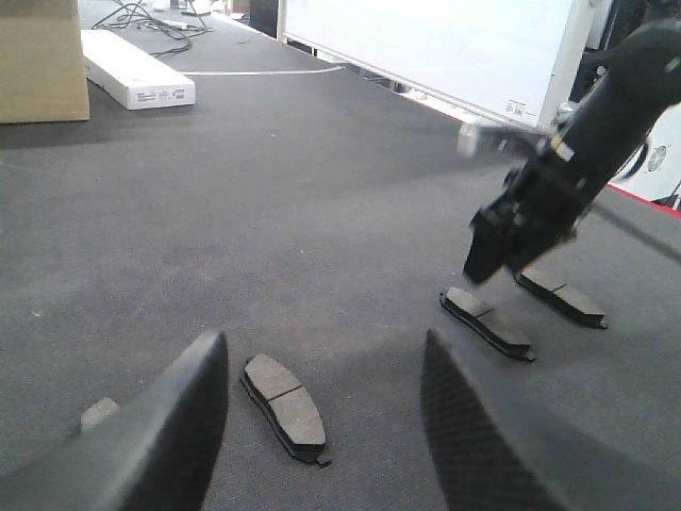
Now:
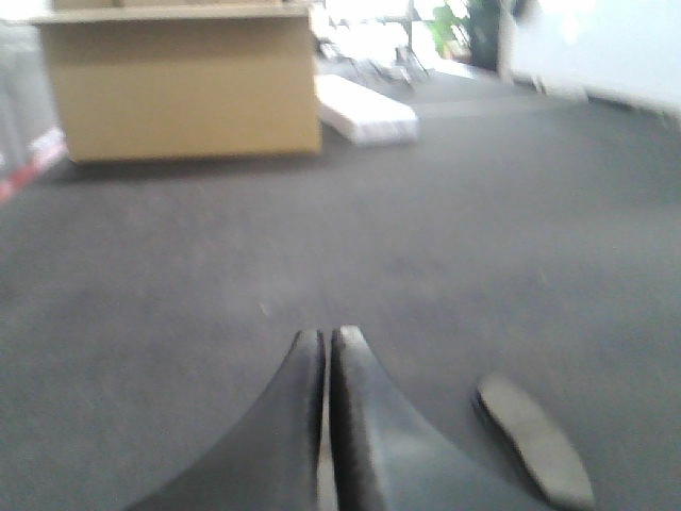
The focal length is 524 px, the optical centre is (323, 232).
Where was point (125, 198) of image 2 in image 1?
out of view
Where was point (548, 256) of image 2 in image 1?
[308, 234]
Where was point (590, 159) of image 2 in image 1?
[347, 133]
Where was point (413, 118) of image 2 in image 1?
[187, 83]
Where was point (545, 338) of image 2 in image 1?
[301, 312]
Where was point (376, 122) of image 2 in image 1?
[151, 86]
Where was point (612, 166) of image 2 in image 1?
[364, 141]
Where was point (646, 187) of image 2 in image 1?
[387, 163]
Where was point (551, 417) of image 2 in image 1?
[302, 382]
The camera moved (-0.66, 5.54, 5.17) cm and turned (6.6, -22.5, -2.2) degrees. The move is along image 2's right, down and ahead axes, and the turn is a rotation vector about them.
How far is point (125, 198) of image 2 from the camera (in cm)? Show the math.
In image 1: out of view, so can't triangulate
Depth by eye ~ 78.9 cm
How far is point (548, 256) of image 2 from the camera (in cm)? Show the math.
In image 1: (308, 234)
Lens distortion: small
With the camera's turn undone = (308, 234) rotated by (-6.6, 22.5, 2.2) degrees = (522, 301)
Disparity in y = 301 - 256 = 45 px
Pixels from centre = 301 - 232 = 69 px
Depth = (focal length * move down - pixels from centre * move ahead) / disparity = (524 * 5.54 - 69 * 5.17) / 45 = (2902.96 - 356.73) / 45 = 2546.23 / 45 = 56.6 cm
